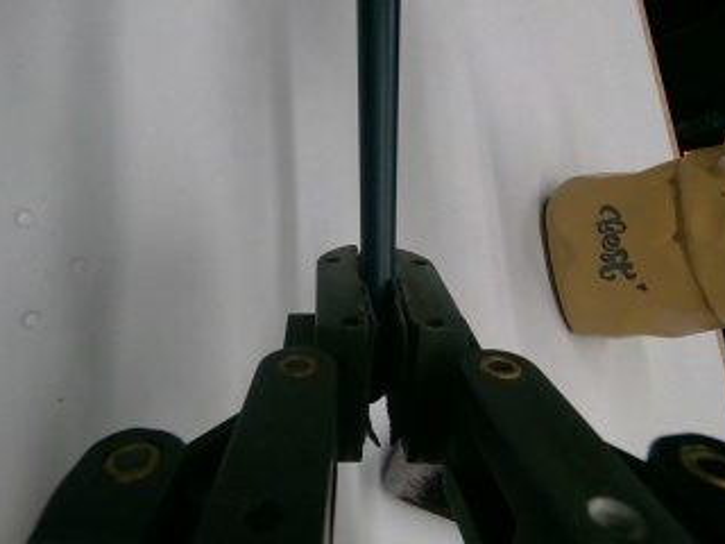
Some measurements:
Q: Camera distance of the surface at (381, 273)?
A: about 3.7 inches
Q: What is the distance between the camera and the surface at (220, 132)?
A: about 5.5 inches
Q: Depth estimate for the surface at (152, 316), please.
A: about 4.5 inches
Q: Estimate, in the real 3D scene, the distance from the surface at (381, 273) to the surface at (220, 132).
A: about 2.9 inches
